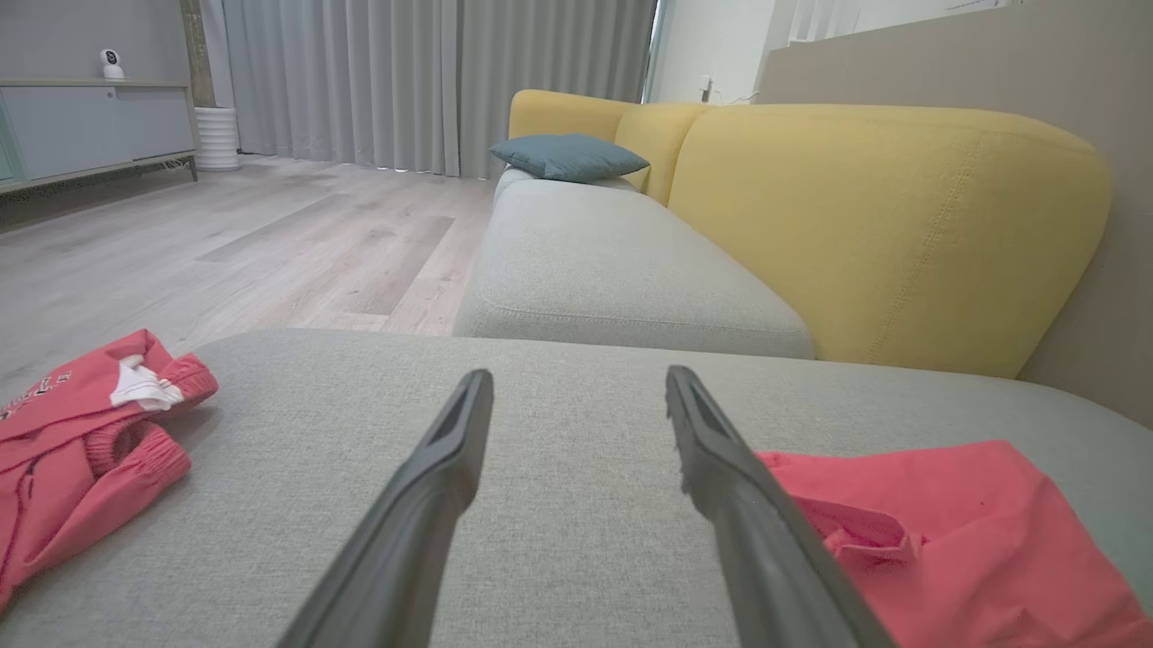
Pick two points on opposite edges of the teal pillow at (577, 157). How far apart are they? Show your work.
True span ≈ 57.1 cm
Edges: (498, 157), (641, 157)
Span in pixels = 641 − 498 = 143 px
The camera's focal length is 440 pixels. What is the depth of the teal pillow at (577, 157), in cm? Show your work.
Depth = focal length × true span ÷ span in pixels = 440 × 57.1 ÷ 143 = 175.7 cm
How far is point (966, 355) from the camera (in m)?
0.635
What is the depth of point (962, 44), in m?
0.841
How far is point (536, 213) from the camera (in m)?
1.023
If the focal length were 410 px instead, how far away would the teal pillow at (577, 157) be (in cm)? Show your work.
Depth = focal length × true span ÷ span in pixels = 410 × 57.1 ÷ 143 = 163.7 cm
